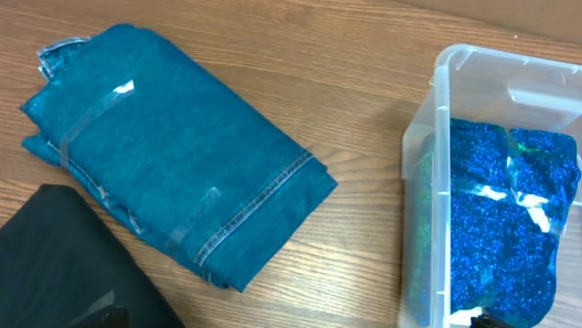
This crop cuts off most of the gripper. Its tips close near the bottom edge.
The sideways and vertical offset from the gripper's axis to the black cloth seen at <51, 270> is 9.0 inches left and 5.1 inches down.
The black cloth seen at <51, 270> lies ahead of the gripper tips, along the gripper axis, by 7.6 inches.
